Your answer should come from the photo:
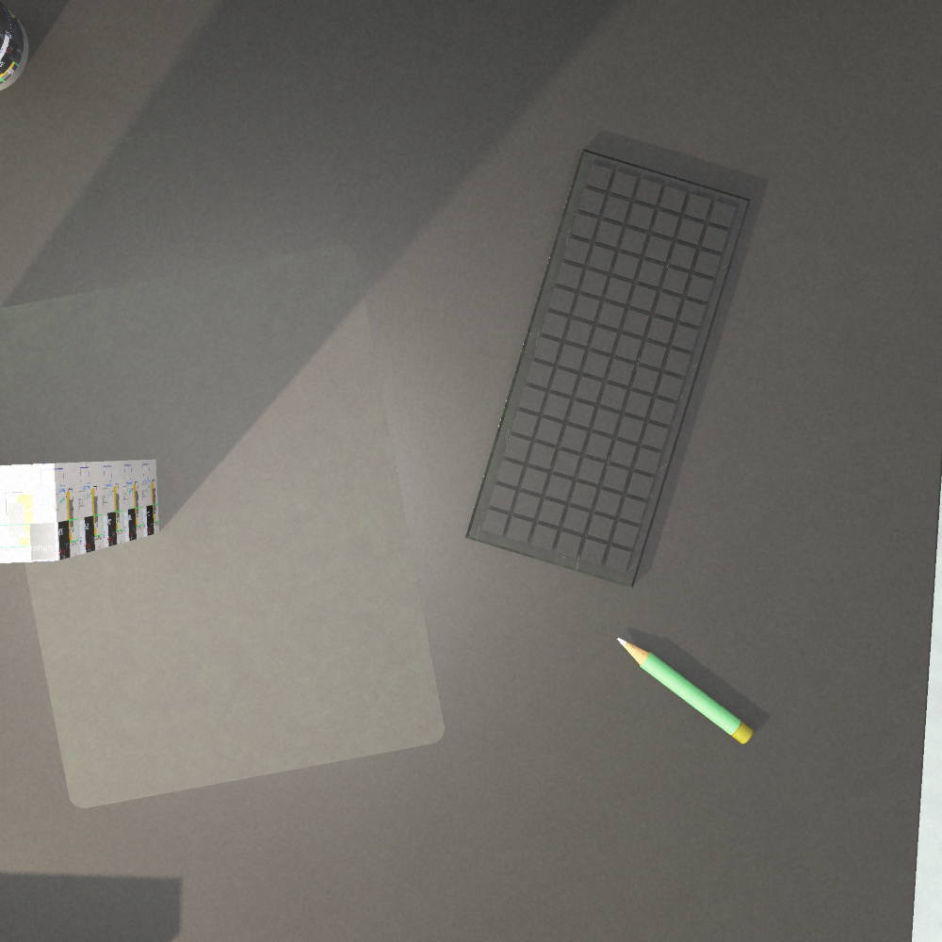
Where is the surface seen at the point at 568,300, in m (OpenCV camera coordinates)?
(0.072, -0.126, 1.253)

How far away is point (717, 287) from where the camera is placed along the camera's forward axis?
4.120 ft

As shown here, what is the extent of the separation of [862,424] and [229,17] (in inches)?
22.14

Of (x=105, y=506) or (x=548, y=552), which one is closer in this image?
(x=105, y=506)

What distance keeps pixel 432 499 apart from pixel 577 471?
11.1cm

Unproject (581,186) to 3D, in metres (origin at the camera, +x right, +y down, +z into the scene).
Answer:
(0.082, -0.211, 1.255)

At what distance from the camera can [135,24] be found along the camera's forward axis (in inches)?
49.87

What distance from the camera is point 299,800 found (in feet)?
4.183

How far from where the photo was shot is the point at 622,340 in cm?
125.3

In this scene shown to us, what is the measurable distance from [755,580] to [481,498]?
0.215m

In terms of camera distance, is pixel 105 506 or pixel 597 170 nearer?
pixel 105 506

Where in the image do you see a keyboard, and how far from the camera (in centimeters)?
[608,368], 125.7 centimeters

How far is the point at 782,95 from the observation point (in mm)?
1268

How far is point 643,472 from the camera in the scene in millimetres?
1258

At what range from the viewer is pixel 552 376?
1.257 metres

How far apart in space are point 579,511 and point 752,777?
0.240 meters

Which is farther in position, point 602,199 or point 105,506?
point 602,199

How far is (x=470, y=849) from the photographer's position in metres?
1.276
